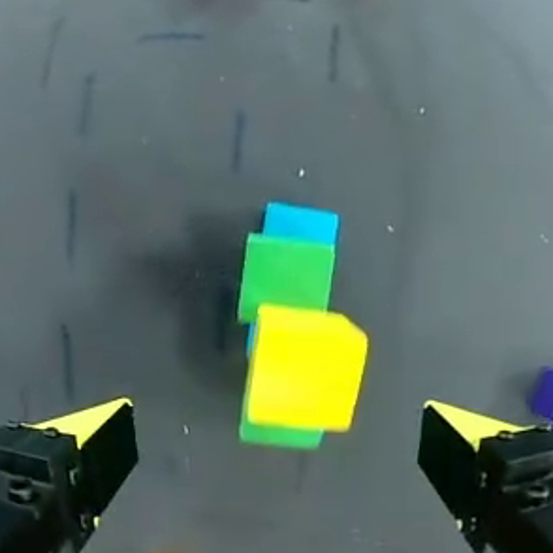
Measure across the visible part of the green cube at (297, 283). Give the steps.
Physical span ≈ 2.9 cm
Opposite edges: (244, 277), (329, 288)
Span in the image = √((329 - 244)² + (288 - 277)²) = 86 px
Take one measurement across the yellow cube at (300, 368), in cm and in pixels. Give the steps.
Physical span ≈ 3.1 cm
Opposite edges: (250, 362), (360, 376)
Span in the image = √((360 - 250)² + (376 - 362)²) = 111 px
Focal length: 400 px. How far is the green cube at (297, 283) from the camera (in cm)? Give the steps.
Depth = focal length · physical span / span in the image = 400 · 2.9 / 86 = 13.5 cm
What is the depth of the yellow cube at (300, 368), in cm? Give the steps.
Depth = focal length · physical span / span in the image = 400 · 3.1 / 111 = 11.2 cm
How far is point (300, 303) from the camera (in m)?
0.134
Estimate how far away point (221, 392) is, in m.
0.194
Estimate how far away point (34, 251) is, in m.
0.184
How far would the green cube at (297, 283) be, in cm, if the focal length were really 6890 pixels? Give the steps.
Depth = focal length · physical span / span in the image = 6890 · 2.9 / 86 = 232.3 cm
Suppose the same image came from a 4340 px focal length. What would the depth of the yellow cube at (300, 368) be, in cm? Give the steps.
Depth = focal length · physical span / span in the image = 4340 · 3.1 / 111 = 121.2 cm
